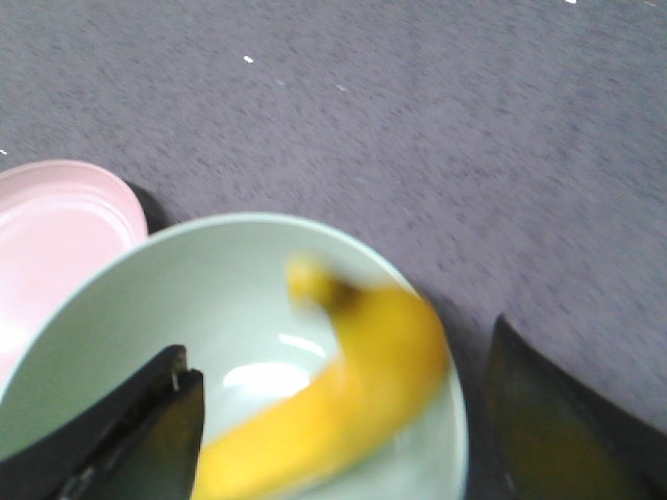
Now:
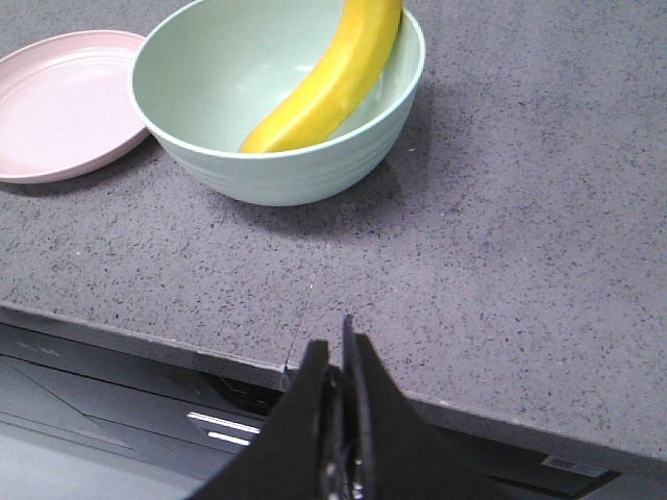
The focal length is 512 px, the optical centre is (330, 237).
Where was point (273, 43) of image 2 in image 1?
[264, 281]
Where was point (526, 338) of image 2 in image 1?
out of view
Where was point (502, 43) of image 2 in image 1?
[656, 285]
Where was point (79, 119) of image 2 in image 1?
[29, 303]
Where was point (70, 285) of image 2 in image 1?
out of view
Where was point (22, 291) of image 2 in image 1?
out of view
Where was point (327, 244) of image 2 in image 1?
out of view
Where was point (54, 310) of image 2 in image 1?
out of view
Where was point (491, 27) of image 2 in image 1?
[643, 242]
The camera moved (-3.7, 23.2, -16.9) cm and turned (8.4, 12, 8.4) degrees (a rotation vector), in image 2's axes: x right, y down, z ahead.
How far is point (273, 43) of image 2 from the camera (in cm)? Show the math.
In image 1: (264, 281)
Lens distortion: small
Without the rotation = (264, 281) rotated by (-8.4, -12, -8.4) degrees = (161, 381)
Disparity in y = 381 − 43 = 338 px
Pixels from centre = 381 − 237 = 144 px
Depth = (focal length × move down − pixels from centre × move ahead) ÷ disparity = (512 × 23.2 − 144 × (-16.9)) ÷ 338 = (11878.4 − (-2433.6)) ÷ 338 = 14312 ÷ 338 = 42.3 cm
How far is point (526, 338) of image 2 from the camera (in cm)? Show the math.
In image 1: out of view, so can't triangulate
Depth by eye ≈ 30.9 cm
